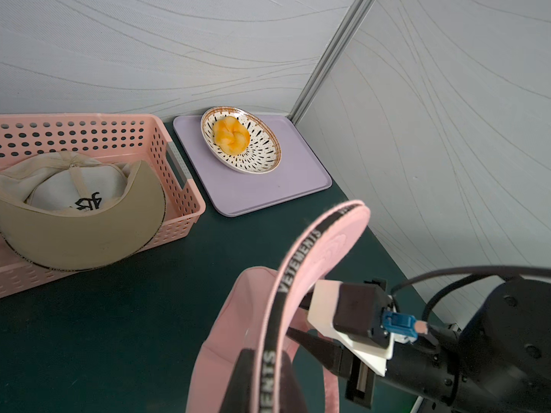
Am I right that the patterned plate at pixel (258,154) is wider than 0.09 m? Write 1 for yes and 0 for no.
1
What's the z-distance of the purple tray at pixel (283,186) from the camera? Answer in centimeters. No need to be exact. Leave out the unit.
64
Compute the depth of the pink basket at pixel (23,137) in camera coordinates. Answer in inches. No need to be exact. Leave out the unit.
14
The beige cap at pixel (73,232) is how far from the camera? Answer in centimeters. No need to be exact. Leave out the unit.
30
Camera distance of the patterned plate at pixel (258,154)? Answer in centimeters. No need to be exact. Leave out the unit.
64
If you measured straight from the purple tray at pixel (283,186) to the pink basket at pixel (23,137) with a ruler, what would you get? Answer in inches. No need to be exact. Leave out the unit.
19
